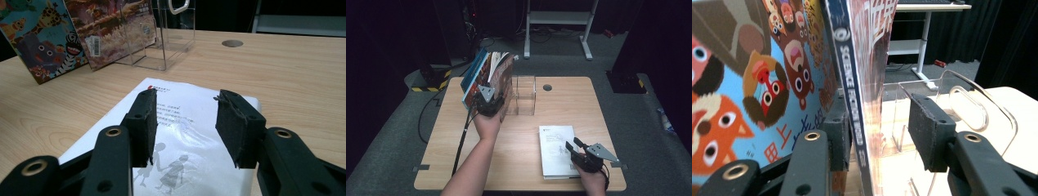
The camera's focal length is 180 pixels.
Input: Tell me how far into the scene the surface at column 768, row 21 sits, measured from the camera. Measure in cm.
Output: 10.6 cm
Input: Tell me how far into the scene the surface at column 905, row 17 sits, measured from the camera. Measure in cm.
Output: 173.0 cm
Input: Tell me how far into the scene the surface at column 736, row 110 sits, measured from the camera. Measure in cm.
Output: 7.8 cm
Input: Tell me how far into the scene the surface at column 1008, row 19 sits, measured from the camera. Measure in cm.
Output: 110.3 cm
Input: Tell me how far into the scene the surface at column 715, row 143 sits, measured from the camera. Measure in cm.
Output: 6.7 cm
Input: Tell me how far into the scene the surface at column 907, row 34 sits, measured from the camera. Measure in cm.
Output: 183.1 cm
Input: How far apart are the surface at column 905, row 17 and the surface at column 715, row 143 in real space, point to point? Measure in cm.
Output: 190.3 cm
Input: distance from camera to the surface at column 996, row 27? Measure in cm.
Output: 112.6 cm
